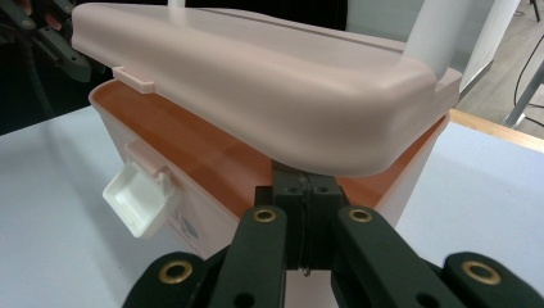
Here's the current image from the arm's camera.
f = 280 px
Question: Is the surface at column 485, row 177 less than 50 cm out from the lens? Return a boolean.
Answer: True

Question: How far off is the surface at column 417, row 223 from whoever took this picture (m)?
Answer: 0.259 m

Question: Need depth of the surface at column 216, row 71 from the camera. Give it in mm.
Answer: 86 mm

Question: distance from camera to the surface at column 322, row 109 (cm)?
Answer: 7.0 cm

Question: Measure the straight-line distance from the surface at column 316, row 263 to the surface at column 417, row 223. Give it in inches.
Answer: 8.7 in

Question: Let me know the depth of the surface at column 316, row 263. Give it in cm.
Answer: 7.8 cm

